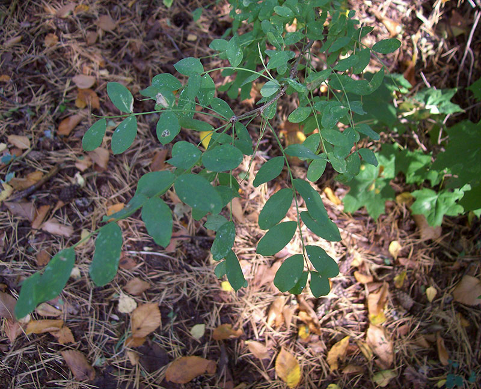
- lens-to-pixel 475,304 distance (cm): 41.3
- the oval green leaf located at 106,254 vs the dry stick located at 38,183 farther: dry stick
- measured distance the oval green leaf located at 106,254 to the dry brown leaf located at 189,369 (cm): 19.8
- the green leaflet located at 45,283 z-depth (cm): 20.6
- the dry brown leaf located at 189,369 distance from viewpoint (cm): 36.3
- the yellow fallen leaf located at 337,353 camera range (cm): 39.1
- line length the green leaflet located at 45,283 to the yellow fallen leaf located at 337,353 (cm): 28.1
